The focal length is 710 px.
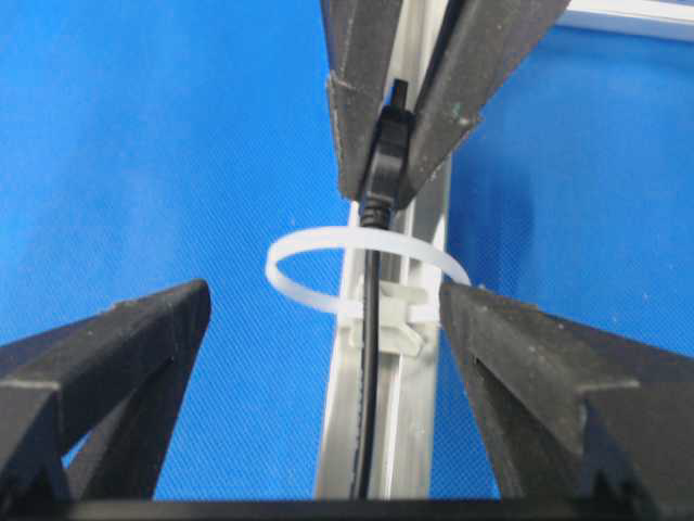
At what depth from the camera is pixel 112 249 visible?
233 millimetres

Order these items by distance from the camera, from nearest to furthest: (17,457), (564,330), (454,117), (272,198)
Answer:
(17,457), (564,330), (454,117), (272,198)

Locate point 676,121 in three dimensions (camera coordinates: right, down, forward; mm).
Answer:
(125, -56, 263)

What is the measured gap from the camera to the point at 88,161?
247 millimetres

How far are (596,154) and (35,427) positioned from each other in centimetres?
22.7

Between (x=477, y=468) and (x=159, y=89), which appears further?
(x=159, y=89)

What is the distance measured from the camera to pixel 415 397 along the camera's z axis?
18.8 cm

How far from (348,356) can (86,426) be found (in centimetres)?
10.7

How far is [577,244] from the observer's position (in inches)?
9.44

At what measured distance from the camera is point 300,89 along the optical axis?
0.264m

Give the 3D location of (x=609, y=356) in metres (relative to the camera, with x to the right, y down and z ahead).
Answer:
(0.036, 0.012, 0.094)

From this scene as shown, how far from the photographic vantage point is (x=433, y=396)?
18.8cm

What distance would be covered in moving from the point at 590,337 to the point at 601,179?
0.164m

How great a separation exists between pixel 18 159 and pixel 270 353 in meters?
0.115

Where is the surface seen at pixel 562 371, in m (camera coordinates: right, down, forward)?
(0.028, 0.013, 0.091)

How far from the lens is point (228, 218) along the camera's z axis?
9.43 inches

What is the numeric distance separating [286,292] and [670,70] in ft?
0.628

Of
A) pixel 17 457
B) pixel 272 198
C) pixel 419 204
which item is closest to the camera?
pixel 17 457

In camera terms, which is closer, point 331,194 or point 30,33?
point 331,194

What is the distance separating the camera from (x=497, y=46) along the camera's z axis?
13.6 cm

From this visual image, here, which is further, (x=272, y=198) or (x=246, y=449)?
(x=272, y=198)

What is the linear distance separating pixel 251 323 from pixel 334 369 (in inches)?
1.66

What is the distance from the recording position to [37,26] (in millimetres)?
272
